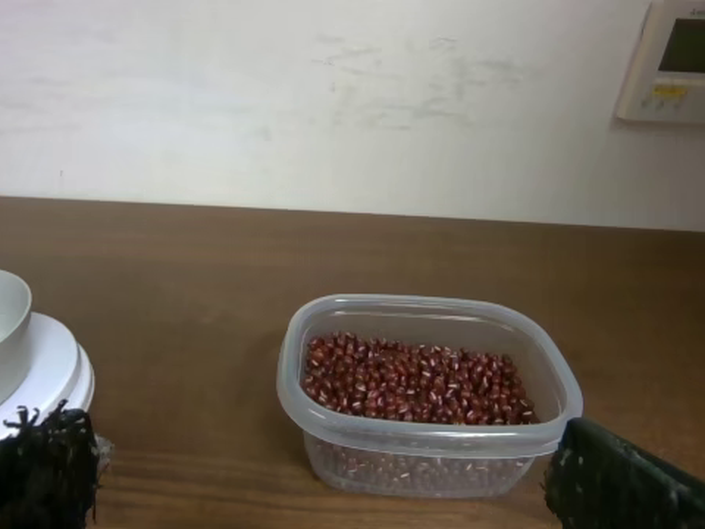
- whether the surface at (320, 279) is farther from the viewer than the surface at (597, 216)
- No.
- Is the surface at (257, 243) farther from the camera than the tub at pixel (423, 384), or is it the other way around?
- The surface at (257, 243) is deeper.
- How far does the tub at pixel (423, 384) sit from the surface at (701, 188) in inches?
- Just about 22.5 in.
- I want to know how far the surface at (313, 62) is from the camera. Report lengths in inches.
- 21.4 in, roughly.
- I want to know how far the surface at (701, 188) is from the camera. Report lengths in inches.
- About 25.3 in from the camera.
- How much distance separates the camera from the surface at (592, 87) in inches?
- It's 22.5 in away.
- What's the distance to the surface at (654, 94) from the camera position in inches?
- Looks like 22.5 in.
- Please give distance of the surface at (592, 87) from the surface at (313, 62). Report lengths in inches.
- About 13.0 in apart.
